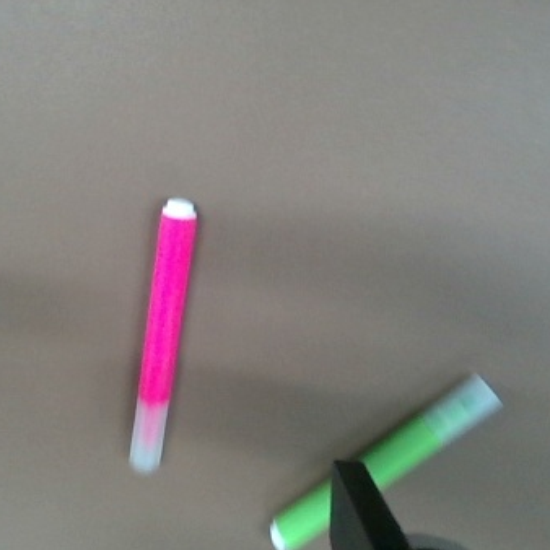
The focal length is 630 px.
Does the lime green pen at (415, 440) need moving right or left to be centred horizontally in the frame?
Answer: Left
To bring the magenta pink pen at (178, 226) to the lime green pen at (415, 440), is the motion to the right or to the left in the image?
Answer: Right
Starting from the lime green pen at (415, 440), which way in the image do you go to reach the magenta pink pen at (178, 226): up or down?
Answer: Up
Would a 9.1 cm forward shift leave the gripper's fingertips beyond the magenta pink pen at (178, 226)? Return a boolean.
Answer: False
